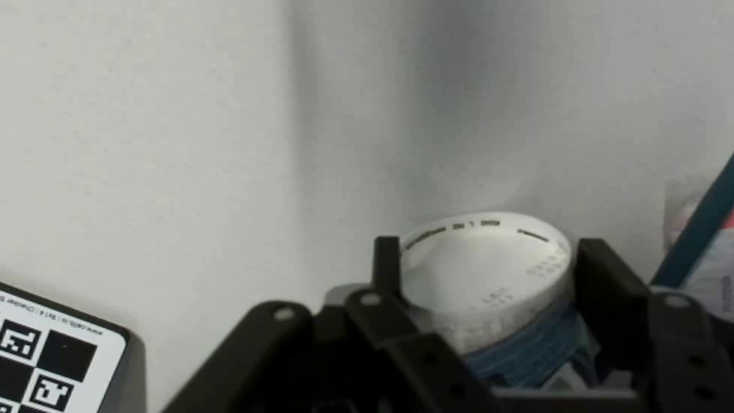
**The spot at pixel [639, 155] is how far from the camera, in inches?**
7.1 inches.

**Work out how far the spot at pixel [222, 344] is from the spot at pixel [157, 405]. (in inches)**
7.6 inches.

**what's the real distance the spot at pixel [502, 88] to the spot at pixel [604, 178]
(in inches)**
2.0 inches.

